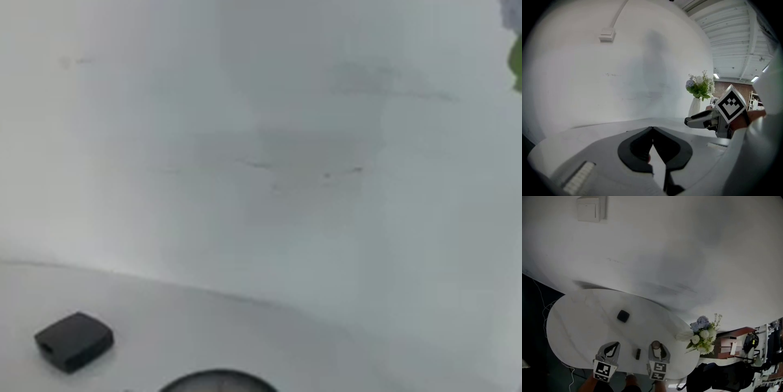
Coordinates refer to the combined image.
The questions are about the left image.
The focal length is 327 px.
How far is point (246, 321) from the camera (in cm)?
38.6
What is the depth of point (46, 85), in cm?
43.9
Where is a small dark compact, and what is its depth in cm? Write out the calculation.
Location: (75, 341)
Edges: (44, 357), (107, 326)
Apparent span = sqrt((107 - 44)^2 + (357 - 326)^2) = 70 px
Actual span ≈ 7.1 cm
Depth = focal length * actual span / apparent span = 327 * 7.1 / 70 = 33.2 cm
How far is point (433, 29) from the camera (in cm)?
26.4
